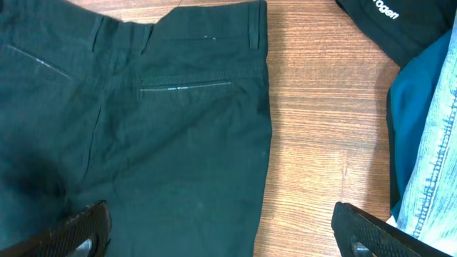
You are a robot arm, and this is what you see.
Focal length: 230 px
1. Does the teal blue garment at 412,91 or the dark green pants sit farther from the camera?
The more distant is the dark green pants.
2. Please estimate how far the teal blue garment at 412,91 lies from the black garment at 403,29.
6.9 cm
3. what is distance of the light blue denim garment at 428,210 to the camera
21.3 cm.
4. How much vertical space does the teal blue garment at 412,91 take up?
It stands 3.1 cm high.
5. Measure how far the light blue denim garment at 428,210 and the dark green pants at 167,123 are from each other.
Around 29.5 cm, point to point.
